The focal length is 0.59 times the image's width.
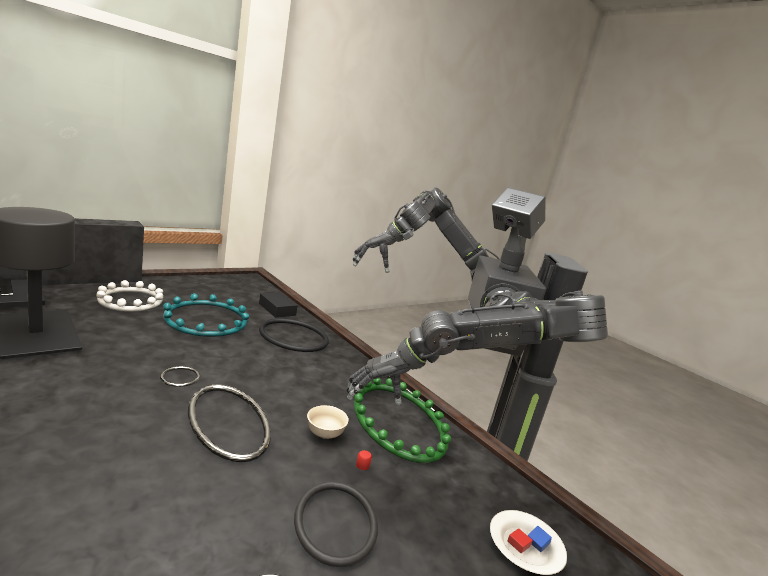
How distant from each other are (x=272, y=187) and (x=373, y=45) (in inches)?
48.97

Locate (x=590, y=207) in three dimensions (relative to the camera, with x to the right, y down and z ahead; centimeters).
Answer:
(224.0, -87.3, 499.6)

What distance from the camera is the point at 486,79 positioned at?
4.09m

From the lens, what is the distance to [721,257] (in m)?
4.13

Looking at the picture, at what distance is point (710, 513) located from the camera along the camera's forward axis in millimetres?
2374

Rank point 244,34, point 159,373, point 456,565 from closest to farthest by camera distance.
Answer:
point 456,565, point 159,373, point 244,34

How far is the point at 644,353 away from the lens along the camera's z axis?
4.59 metres

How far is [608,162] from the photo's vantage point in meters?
4.83

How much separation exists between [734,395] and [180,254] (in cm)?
462.0

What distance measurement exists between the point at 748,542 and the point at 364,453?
2319 millimetres

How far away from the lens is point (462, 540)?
0.90 meters

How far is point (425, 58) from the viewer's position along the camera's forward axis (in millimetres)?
3590

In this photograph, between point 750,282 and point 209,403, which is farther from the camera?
point 750,282

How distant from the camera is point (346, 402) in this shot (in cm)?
127.4

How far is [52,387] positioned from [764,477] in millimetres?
3676

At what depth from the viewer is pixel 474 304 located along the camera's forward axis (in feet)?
4.65

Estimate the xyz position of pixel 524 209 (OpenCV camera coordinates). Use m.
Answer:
(0.385, -0.215, 1.261)

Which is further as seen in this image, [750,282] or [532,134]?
[532,134]

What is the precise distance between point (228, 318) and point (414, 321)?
8.676 ft

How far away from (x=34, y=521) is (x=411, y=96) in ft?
11.61

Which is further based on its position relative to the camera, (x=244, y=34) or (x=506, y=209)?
(x=244, y=34)

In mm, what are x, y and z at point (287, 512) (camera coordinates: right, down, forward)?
(-183, 427, 875)

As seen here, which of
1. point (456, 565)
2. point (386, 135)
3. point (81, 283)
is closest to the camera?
point (456, 565)
